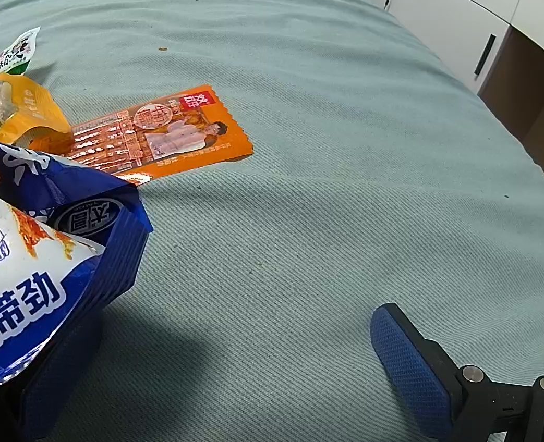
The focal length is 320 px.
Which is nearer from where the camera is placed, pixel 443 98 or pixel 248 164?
pixel 248 164

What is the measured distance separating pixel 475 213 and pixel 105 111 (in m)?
0.21

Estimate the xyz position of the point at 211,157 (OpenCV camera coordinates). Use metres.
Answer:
(-0.027, -0.029, 0.140)

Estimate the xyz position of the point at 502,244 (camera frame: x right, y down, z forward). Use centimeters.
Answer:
(12.5, 1.3, 14.1)

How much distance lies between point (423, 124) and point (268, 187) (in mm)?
127

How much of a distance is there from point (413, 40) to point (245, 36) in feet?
0.74

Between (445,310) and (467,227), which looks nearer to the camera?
(445,310)

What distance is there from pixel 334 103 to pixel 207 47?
0.10m

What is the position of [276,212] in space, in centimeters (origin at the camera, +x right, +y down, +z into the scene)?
(0.2, -0.3, 12.8)

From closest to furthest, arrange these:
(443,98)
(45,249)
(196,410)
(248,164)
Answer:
(45,249)
(196,410)
(248,164)
(443,98)

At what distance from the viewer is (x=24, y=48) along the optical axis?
0.15 metres

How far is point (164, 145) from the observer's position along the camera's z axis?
5.47 inches

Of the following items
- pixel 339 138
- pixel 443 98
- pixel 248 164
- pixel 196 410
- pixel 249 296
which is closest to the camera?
pixel 196 410

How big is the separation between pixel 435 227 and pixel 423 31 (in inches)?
43.91

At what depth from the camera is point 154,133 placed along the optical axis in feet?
0.47

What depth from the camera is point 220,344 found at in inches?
3.73

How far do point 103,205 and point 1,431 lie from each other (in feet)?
0.21

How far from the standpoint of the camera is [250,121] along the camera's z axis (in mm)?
159

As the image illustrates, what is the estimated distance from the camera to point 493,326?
11.2 centimetres

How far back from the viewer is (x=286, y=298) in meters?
0.11

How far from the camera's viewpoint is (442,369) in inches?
2.72

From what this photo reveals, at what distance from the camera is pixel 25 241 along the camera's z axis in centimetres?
5.7

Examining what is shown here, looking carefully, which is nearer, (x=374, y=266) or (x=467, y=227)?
(x=374, y=266)
